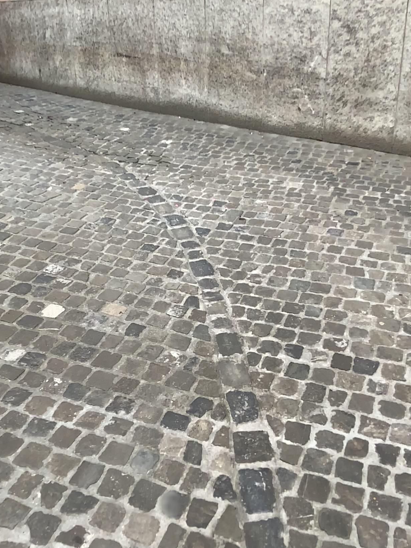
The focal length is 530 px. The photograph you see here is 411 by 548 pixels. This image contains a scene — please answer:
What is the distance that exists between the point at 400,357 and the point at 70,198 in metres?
2.44

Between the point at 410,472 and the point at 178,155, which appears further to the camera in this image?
the point at 178,155

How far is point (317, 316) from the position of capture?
2444 millimetres

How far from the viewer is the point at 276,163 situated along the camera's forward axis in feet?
14.1

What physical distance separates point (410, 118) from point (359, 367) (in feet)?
9.39

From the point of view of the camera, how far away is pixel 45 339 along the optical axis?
2342 mm

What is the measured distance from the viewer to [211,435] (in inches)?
73.6

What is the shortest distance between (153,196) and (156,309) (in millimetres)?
1395

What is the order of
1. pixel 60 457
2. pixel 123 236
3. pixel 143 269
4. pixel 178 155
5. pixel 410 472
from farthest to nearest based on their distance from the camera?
pixel 178 155 > pixel 123 236 > pixel 143 269 > pixel 60 457 > pixel 410 472

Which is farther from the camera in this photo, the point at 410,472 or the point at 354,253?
the point at 354,253

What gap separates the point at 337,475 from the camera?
5.56 feet

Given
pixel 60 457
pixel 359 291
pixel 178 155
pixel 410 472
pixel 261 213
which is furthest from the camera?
pixel 178 155

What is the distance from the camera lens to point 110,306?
8.38ft

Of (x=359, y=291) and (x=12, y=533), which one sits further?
(x=359, y=291)

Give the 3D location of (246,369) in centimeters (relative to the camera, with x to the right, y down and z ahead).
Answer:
(17, 39, 216)

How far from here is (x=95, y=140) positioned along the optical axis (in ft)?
15.9

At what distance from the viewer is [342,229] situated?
3217 mm

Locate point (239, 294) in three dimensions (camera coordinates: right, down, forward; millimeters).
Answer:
(166, 100, 2643)

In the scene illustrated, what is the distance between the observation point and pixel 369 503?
5.26 ft

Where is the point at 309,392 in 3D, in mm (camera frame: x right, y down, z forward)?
(394, 448, 2029)

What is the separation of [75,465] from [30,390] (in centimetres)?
44

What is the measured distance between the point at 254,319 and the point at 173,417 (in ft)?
2.25

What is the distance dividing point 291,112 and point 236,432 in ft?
12.0
